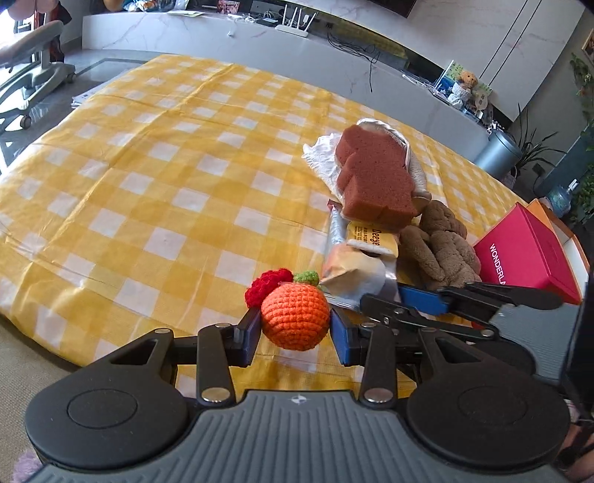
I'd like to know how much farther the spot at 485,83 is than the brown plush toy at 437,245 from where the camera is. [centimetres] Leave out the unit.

114.3

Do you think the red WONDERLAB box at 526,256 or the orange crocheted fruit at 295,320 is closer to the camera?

orange crocheted fruit

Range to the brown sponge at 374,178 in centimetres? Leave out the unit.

24.6

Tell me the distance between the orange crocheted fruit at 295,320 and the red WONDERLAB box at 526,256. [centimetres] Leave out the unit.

26.5

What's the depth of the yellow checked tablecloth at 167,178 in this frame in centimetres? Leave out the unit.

25.7

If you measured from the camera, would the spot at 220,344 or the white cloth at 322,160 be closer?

spot at 220,344

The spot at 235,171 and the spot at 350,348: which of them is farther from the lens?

spot at 235,171

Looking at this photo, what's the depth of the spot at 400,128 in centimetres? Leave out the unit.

53.1

